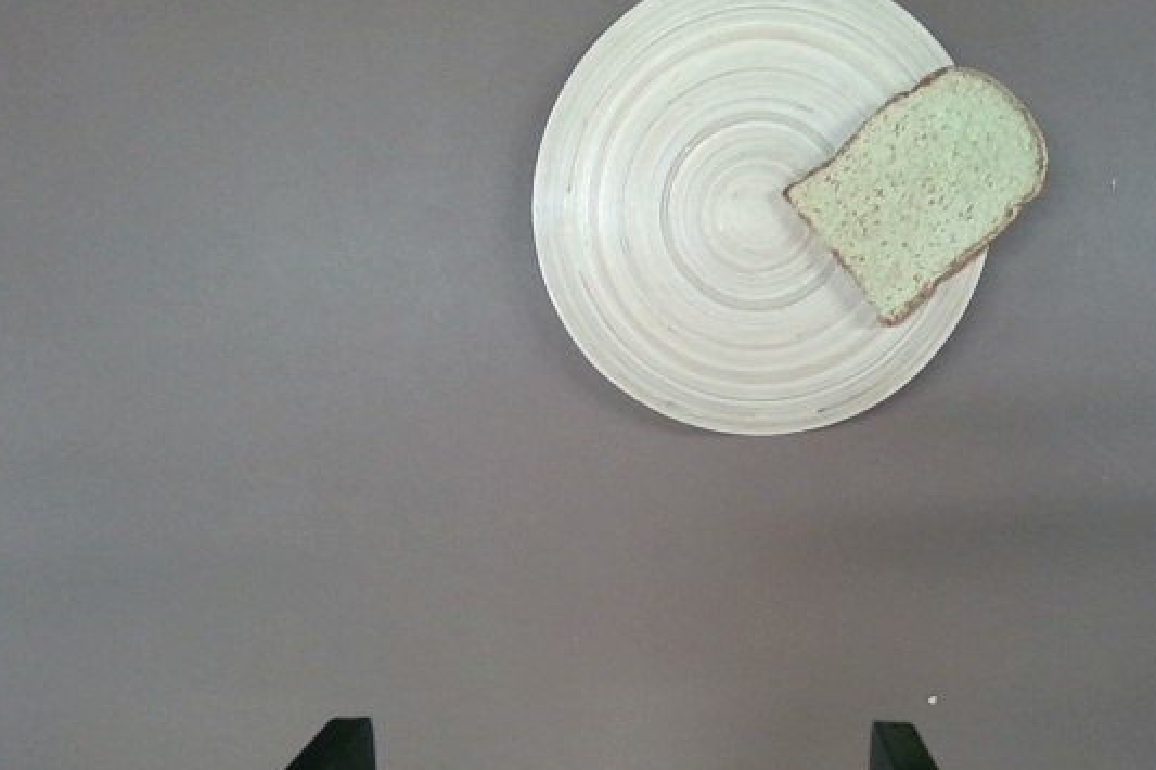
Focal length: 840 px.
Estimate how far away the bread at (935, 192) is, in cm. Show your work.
True size: about 11.0 cm
Opposite edges: (871, 118), (983, 248)
Size in pixels = sqrt((983 - 871)^2 + (248 - 118)^2) = 172 px
Distance from the camera = focal length * true size / size in pixels = 840 * 11.0 / 172 = 53.7 cm
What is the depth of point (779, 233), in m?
0.587
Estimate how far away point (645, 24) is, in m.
0.550
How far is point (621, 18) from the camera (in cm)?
54.4
